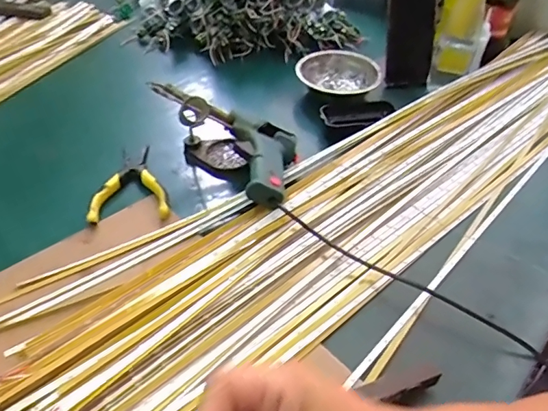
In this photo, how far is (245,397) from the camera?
0.22 meters

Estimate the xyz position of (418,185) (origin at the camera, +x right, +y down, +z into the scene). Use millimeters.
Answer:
(168, -23, 542)

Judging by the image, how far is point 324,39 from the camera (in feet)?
2.49

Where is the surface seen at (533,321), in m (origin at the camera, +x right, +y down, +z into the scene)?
(0.247, 0.111, 0.446)

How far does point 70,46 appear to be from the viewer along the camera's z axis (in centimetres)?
77.4

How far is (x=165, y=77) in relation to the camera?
2.488ft

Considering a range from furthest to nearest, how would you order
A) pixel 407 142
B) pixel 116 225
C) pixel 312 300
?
pixel 407 142
pixel 116 225
pixel 312 300

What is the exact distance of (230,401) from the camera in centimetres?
22.0

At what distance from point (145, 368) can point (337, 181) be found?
0.28 m

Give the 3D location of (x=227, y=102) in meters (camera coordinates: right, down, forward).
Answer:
(-0.072, -0.160, 0.727)

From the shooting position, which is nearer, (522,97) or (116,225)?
(116,225)

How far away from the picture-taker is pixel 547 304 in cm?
45.3

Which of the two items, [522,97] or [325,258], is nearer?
[325,258]

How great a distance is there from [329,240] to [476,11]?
0.39 meters

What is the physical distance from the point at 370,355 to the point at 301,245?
0.13 meters

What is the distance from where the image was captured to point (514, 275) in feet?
1.57

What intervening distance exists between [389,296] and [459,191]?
0.18 m

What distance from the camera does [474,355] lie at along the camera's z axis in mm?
421

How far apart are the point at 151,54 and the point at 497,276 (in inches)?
24.46

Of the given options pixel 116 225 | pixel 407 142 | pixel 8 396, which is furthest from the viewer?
pixel 407 142

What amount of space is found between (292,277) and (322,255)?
4.2 centimetres

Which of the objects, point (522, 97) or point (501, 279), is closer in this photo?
point (501, 279)

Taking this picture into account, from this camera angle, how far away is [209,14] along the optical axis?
75.2 centimetres
